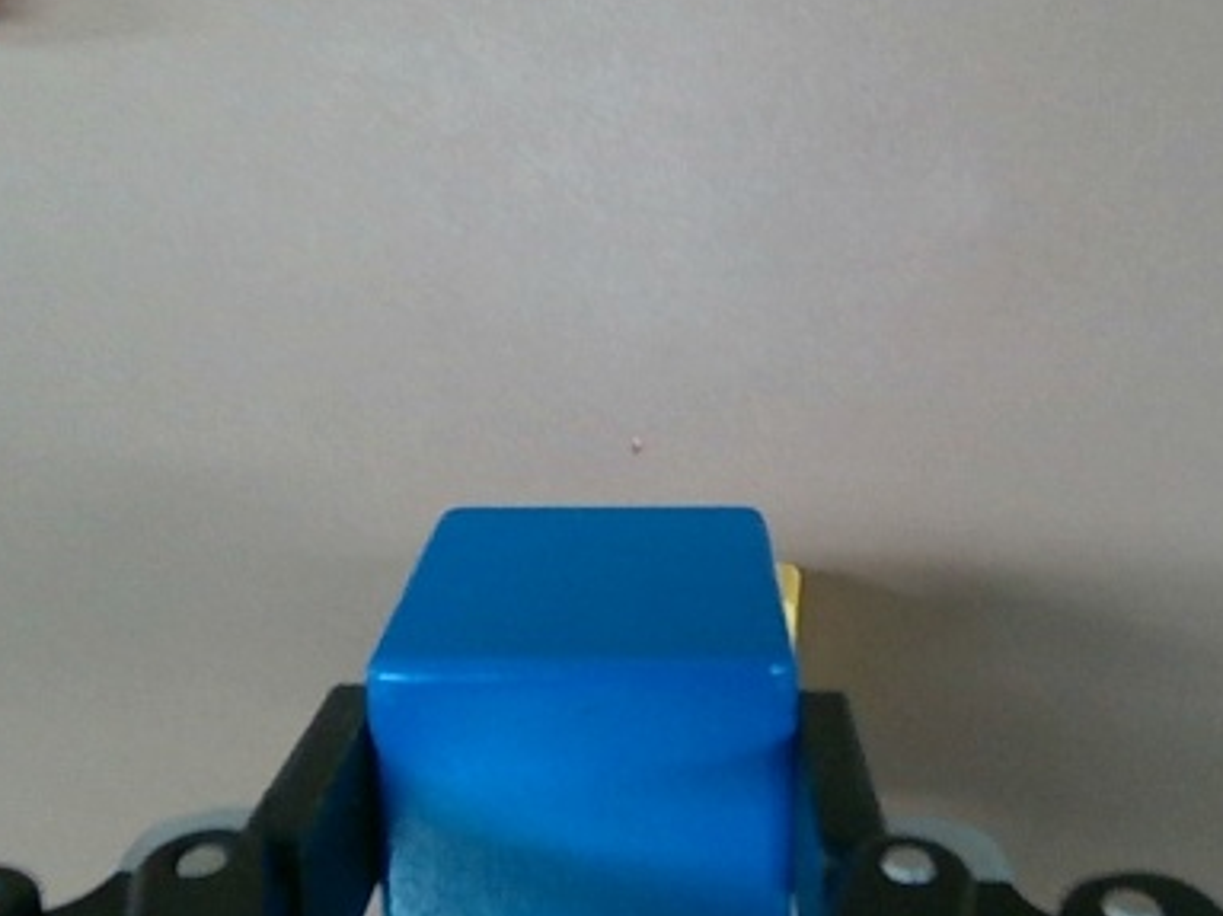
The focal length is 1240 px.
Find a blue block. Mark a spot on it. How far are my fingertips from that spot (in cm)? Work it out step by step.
Where the fingertips would meet: at (597, 761), depth ≈ 16.4 cm
Blue block: at (582, 681), depth ≈ 13.8 cm
Forward = object depth − fingertip depth = 13.8 − 16.4 = -2.6 cm
Right of the fingertips ≈ 0.0 cm
Down from the fingertips ≈ -1.8 cm
Straight-line distance = √(forward² + right² + down²) = √((-2.6)² + 0.0² + (-1.8)²) = 3.2 cm
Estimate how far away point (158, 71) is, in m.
0.38
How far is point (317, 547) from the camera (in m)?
0.37
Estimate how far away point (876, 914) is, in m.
0.11
